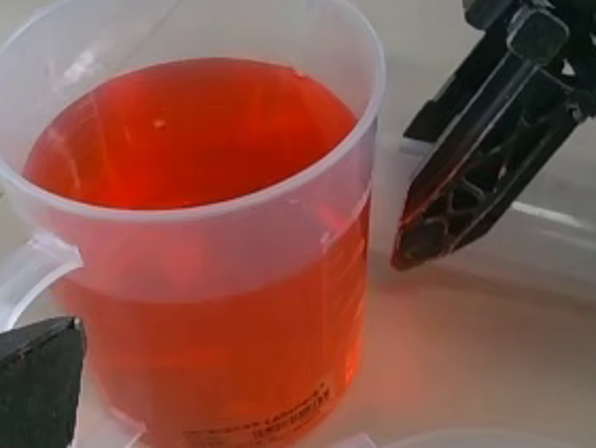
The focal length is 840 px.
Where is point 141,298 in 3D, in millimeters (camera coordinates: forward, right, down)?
(178, -33, 16)

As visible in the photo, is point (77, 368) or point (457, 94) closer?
point (77, 368)

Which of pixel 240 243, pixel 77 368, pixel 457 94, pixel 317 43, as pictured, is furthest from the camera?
pixel 457 94

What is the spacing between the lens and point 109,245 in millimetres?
166

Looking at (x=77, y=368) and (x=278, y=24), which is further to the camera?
(x=278, y=24)

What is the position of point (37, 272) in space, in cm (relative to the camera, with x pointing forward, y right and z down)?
(17.0, -5.3, 1.0)

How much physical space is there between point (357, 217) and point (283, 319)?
2.9 cm

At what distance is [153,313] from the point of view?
18.1cm

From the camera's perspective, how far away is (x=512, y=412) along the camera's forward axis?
22.7cm

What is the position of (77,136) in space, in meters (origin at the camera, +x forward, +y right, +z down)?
(0.220, -0.057, -0.022)

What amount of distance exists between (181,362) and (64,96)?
80mm

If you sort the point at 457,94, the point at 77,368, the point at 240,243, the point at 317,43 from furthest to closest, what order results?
the point at 457,94
the point at 317,43
the point at 240,243
the point at 77,368

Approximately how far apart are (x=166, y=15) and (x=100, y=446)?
11.6 cm

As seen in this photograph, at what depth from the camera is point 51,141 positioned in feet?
0.698

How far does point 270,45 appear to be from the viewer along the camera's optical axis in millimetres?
219

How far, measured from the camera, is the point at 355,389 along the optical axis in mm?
237

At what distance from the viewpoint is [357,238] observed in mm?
202

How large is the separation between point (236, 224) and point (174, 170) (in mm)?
80

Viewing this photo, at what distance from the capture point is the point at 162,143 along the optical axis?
0.235 meters

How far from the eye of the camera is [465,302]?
254 mm

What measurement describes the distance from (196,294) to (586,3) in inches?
4.71

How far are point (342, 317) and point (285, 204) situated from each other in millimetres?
57

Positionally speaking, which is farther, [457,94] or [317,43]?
[457,94]
